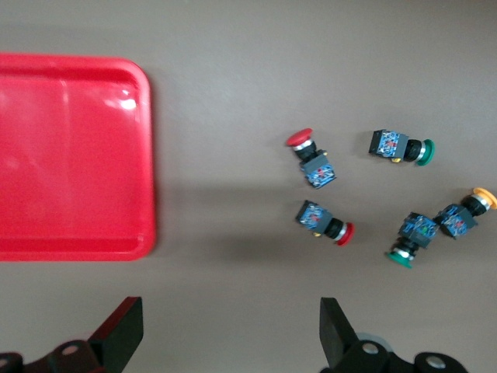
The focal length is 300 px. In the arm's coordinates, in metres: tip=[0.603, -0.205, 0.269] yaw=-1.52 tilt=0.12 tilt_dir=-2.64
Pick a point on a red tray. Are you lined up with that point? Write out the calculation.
Red tray: pixel (76, 183)
Where the gripper would land: (234, 196)
Gap right in the picture ≈ -0.220 m
Gap up in the picture ≈ 0.026 m
Picture right, in the arm's axes = (cos(yaw), sin(yaw)) = (cos(-1.52), sin(-1.52)) = (0.051, -0.999)
Picture up, in the arm's axes = (-sin(yaw), cos(yaw)) = (0.999, 0.051)
Move = gap right × picture right + gap up × picture up = -0.220 × (0.051, -0.999) + 0.026 × (0.999, 0.051) = (0.015, 0.221) m
New position = tip + move = (0.603, -0.205) + (0.015, 0.221) = (0.618, 0.016) m
Length of the move = √(0.015² + 0.221²) = 0.222 m
Lined up (within 0.02 m)? 0.222 ≥ 0.02, so no
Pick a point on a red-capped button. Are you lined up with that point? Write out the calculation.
Red-capped button: pixel (299, 137)
Where the gripper would land: (234, 196)
Gap right in the picture ≈ 0.087 m
Gap up in the picture ≈ 0.082 m
Picture right, in the arm's axes = (cos(yaw), sin(yaw)) = (cos(-1.52), sin(-1.52)) = (0.051, -0.999)
Picture up, in the arm's axes = (-sin(yaw), cos(yaw)) = (0.999, 0.051)
Move = gap right × picture right + gap up × picture up = 0.087 × (0.051, -0.999) + 0.082 × (0.999, 0.051) = (0.086, -0.083) m
New position = tip + move = (0.603, -0.205) + (0.086, -0.083) = (0.689, -0.288) m
Length of the move = √(0.086² + (-0.083)²) = 0.120 m
Lined up (within 0.02 m)? 0.120 ≥ 0.02, so no
